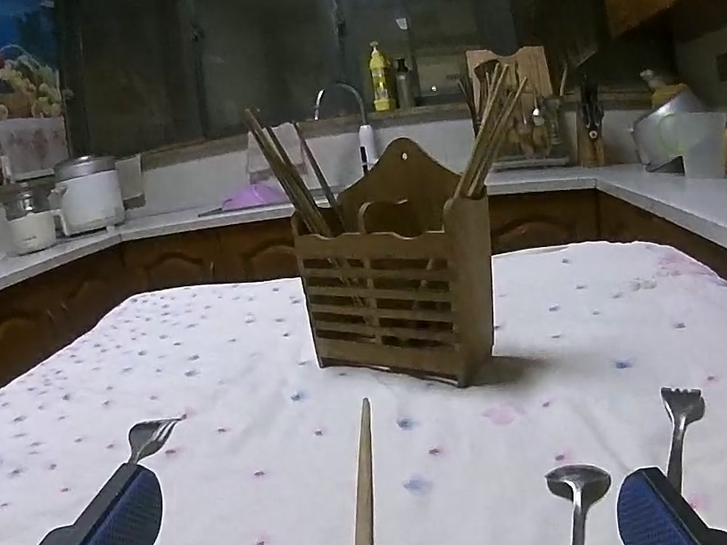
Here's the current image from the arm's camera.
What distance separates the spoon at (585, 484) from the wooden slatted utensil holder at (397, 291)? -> The vector from the spoon at (585, 484) to the wooden slatted utensil holder at (397, 291) has a length of 207 millimetres.
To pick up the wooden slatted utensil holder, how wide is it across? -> The wooden slatted utensil holder has a width of 156 millimetres.
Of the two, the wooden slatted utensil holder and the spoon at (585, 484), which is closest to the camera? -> Between the wooden slatted utensil holder and the spoon at (585, 484), the lens is nearest to the spoon.
